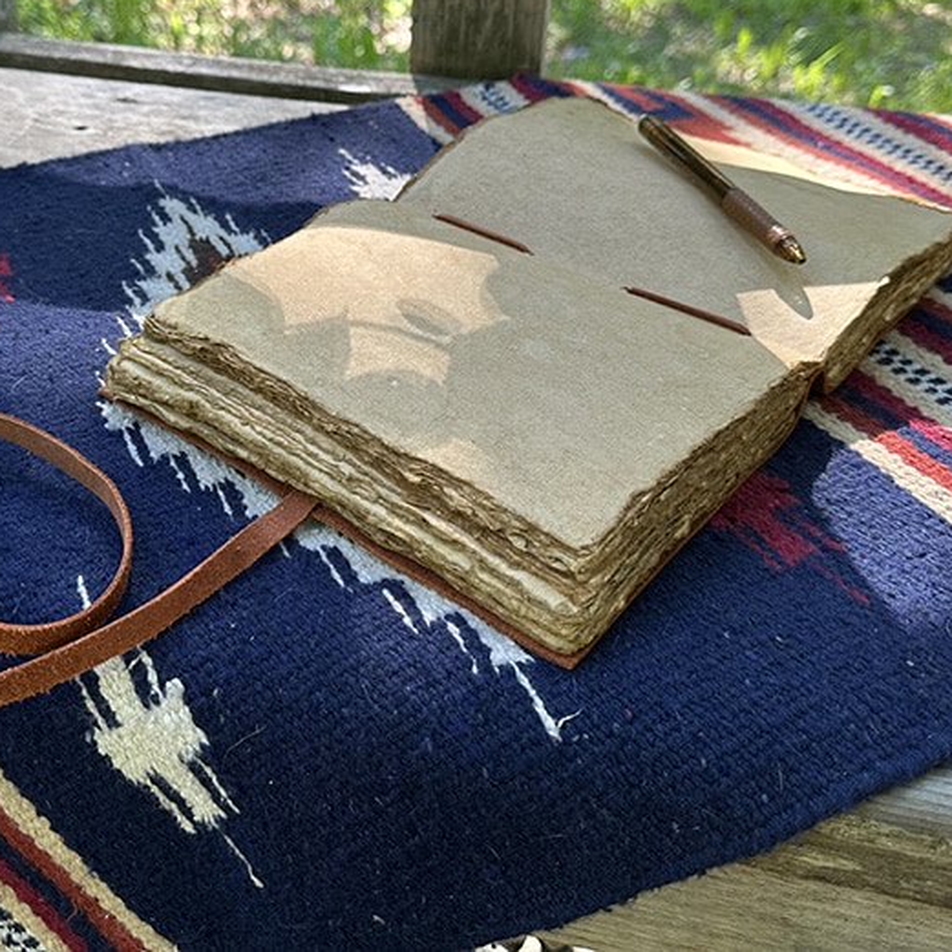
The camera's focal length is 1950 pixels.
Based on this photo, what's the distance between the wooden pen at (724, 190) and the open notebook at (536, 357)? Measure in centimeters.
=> ~13.2 centimeters
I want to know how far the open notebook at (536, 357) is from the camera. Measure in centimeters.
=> ~63.3 centimeters
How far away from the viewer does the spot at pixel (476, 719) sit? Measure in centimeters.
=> ~57.8 centimeters
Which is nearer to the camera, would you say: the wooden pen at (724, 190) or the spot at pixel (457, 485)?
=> The spot at pixel (457, 485)
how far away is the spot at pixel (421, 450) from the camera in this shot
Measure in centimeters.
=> ~59.8 centimeters
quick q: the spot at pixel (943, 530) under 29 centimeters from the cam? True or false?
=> False
